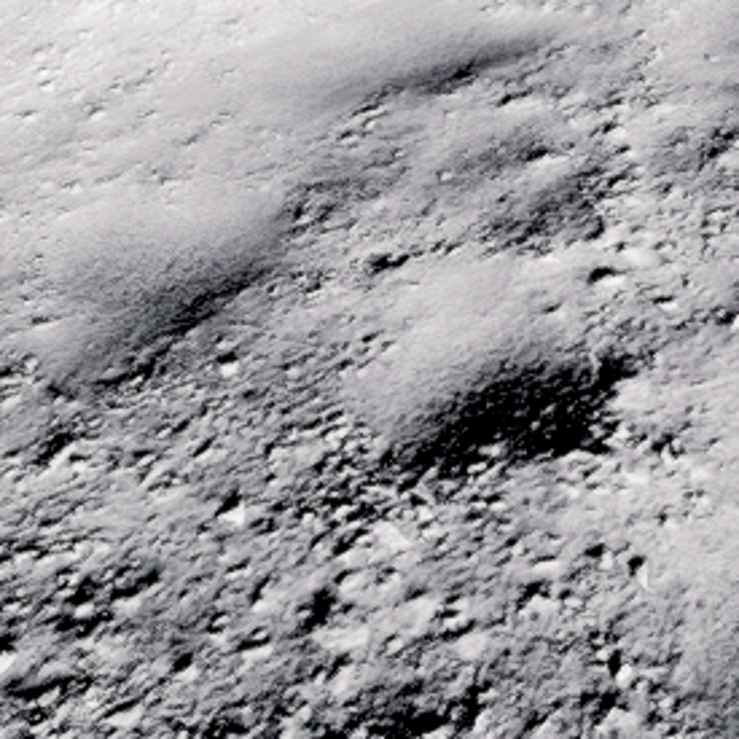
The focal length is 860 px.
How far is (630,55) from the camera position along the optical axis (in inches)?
140

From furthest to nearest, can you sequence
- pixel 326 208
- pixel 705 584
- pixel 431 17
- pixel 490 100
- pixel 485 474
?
pixel 431 17 > pixel 490 100 > pixel 326 208 > pixel 485 474 > pixel 705 584

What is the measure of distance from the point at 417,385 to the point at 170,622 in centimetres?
89

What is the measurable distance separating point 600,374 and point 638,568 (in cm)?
58

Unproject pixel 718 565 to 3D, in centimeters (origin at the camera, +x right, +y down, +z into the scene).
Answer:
(78, 42, 202)

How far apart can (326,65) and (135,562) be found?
2.51m

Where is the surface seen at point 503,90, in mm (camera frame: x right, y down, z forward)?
(568, -1192, 3492)

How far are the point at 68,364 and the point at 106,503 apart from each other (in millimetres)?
584

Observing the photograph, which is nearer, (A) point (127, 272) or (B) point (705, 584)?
(B) point (705, 584)

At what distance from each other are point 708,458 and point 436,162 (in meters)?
1.54

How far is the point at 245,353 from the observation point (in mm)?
2661

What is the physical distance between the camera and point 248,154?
3416mm

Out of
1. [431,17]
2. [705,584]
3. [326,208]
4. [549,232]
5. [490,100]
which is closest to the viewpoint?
[705,584]

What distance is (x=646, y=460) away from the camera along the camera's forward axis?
7.30 feet

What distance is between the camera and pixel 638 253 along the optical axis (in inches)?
107

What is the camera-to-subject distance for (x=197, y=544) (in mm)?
2239

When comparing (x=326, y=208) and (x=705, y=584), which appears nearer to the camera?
(x=705, y=584)

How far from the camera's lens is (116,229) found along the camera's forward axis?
318cm

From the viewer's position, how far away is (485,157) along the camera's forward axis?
3.19 m

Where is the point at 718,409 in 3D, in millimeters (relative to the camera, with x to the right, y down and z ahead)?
(913, 88, 2294)

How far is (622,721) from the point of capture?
6.05 feet

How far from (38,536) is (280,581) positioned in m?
0.67
